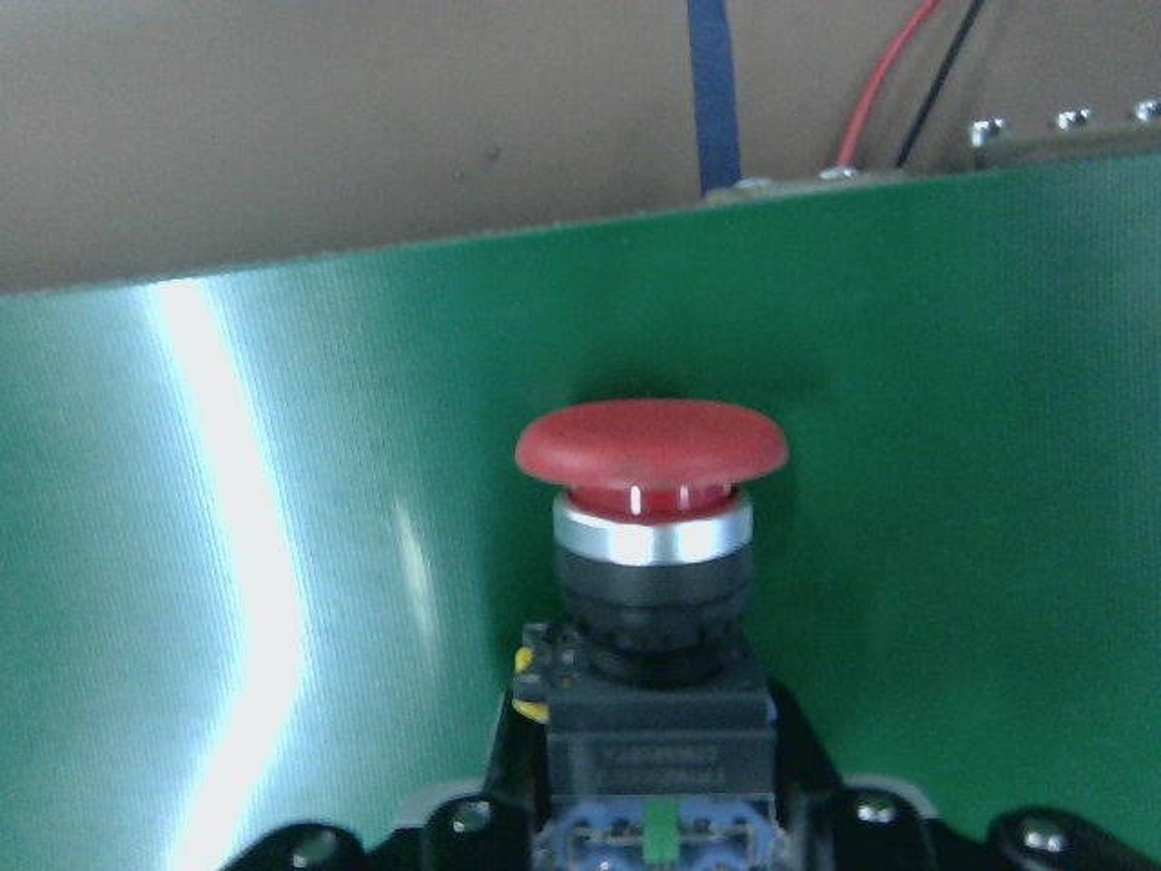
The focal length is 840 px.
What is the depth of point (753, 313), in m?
0.142
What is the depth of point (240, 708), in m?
0.150
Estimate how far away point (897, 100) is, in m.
0.207
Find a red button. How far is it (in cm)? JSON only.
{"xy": [655, 461], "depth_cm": 12.4}
